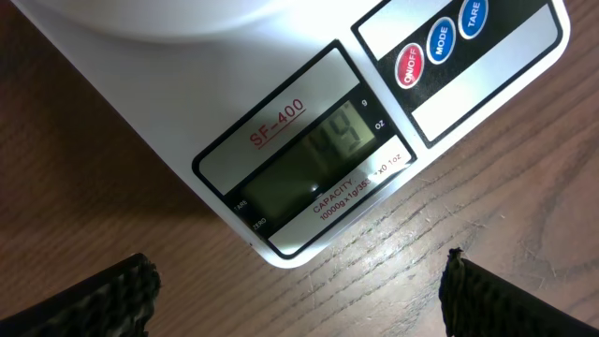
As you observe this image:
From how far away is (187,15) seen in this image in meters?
0.090

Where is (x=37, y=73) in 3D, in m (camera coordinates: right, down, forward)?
(-0.102, -0.037, 0.116)

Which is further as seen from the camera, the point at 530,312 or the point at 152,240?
the point at 152,240

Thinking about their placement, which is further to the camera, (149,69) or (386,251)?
(386,251)

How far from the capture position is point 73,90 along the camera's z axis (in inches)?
4.67

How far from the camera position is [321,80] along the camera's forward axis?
0.106 meters

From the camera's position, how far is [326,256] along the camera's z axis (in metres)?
0.142

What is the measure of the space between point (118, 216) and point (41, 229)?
0.032 metres

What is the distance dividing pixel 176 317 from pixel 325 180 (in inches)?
3.81

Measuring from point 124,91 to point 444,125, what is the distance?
116 mm

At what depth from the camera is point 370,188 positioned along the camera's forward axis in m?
0.121

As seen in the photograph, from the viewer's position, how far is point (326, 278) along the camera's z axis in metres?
0.144

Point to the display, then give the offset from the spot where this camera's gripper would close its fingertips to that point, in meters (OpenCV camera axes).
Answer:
(309, 160), offset (0.004, -0.037, 0.018)

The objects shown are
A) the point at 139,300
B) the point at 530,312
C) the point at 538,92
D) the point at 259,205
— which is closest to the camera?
the point at 530,312

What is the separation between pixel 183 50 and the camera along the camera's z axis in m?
0.098

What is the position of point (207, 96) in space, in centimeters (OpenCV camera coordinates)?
(-3.2, -2.4, 10.2)

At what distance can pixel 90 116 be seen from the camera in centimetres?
12.1

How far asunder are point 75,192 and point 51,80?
1.79 inches
